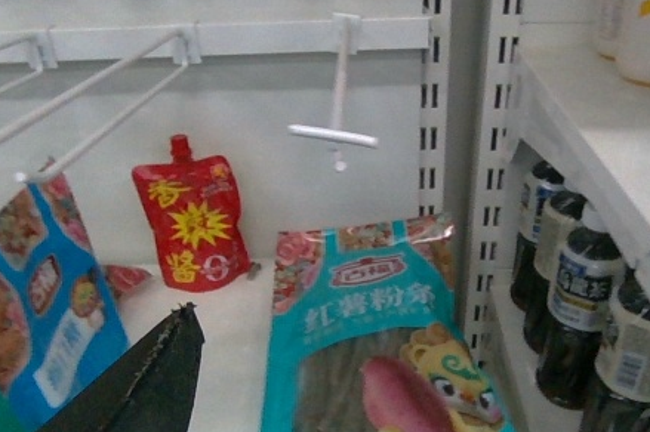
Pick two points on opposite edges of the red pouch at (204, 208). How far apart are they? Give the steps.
True span ≈ 9.1 cm
Edges: (151, 225), (239, 198)
Span in the image = √((239 - 151)² + (225 - 198)²) = 92 px
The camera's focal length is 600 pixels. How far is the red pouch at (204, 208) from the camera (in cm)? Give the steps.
Distance from the camera = focal length × true span / span in the image = 600 × 9.1 / 92 = 59.3 cm
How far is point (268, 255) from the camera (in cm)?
68.4
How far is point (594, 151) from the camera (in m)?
0.375
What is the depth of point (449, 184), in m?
0.715
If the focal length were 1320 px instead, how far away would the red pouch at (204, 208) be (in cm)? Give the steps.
Distance from the camera = focal length × true span / span in the image = 1320 × 9.1 / 92 = 130.6 cm
